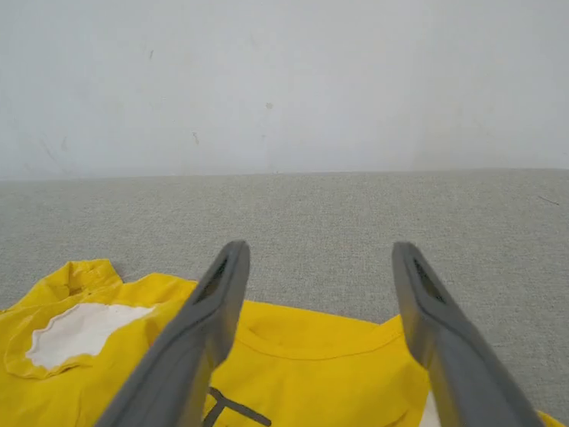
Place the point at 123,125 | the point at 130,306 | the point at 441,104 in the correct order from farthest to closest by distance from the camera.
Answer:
the point at 123,125 > the point at 441,104 > the point at 130,306

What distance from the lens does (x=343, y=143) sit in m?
0.571

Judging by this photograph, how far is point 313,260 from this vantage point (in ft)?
1.045

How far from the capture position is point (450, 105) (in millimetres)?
511

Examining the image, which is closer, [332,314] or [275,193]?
[332,314]

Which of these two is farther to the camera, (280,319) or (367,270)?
(367,270)

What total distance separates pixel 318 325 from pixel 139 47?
0.485 meters

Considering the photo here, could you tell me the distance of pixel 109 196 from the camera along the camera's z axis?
1.532 ft

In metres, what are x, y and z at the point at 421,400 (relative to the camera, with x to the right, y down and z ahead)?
(0.078, 0.106, 0.201)

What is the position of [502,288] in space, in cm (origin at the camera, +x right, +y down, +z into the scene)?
(16.8, 5.7, 27.1)

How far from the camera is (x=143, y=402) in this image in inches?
2.52

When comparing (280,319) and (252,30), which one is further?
(252,30)

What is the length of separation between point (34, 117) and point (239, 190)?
1.399 ft

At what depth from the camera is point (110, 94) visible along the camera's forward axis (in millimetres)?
604

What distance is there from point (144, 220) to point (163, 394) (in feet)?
1.174

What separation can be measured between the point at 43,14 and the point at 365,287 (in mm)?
580

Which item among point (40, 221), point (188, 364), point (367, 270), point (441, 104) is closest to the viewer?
point (188, 364)

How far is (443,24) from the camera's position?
465 mm

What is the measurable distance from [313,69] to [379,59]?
0.090 meters

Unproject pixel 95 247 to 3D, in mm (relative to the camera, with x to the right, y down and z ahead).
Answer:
(-174, 32, 367)

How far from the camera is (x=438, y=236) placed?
0.330m

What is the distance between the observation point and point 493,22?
1.482 feet

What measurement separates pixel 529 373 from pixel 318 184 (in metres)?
0.282
